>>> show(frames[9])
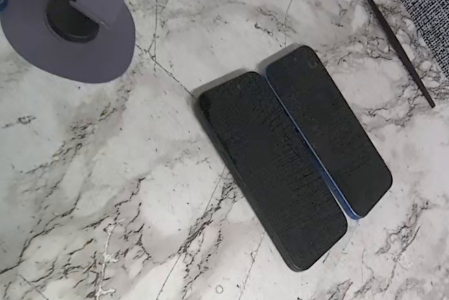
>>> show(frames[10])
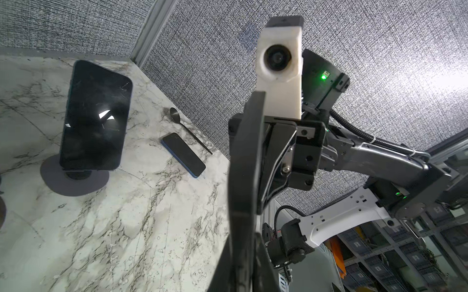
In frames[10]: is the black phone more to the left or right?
Left.
